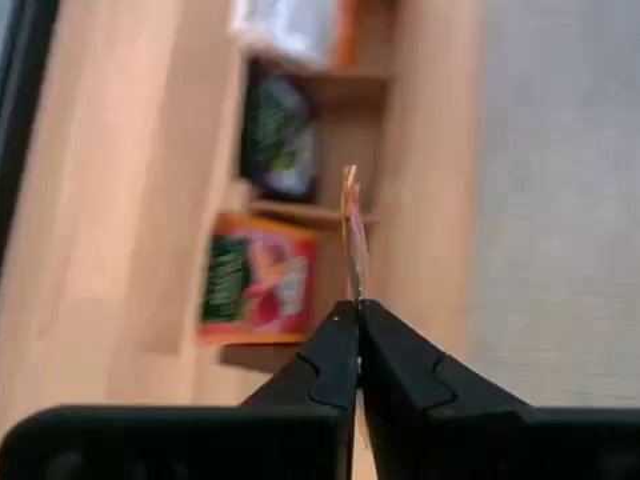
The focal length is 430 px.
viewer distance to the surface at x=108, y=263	28 centimeters.
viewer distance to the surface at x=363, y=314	9 centimeters.
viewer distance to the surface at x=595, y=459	3 centimeters.
